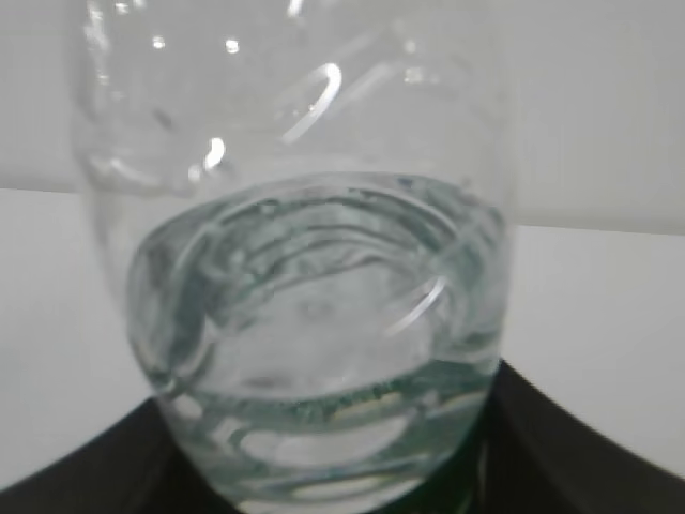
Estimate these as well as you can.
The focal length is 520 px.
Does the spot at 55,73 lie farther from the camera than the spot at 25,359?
Yes.
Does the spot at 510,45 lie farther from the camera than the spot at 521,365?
Yes.
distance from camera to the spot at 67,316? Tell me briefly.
38 centimetres, roughly.
